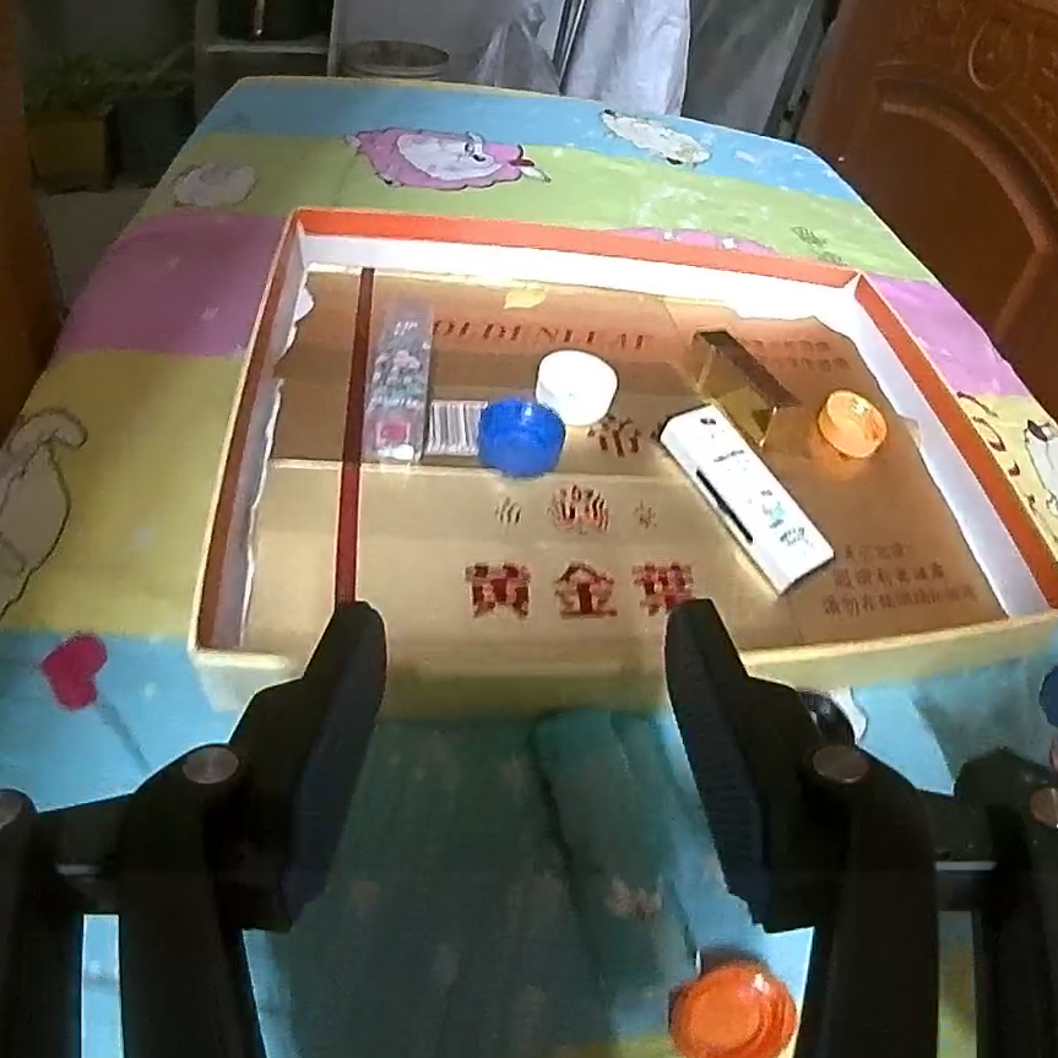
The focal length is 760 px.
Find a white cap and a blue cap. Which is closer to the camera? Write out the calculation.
White cap: pixel (576, 383), depth ≈ 28.4 cm
Blue cap: pixel (522, 438), depth ≈ 25.5 cm
Depths: 25.5 < 28.4
Answer: blue cap
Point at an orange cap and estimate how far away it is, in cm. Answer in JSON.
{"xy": [733, 1019], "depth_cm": 13.6}
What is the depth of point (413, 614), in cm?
21.6
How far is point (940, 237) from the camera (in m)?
0.825
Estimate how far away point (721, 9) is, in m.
1.580
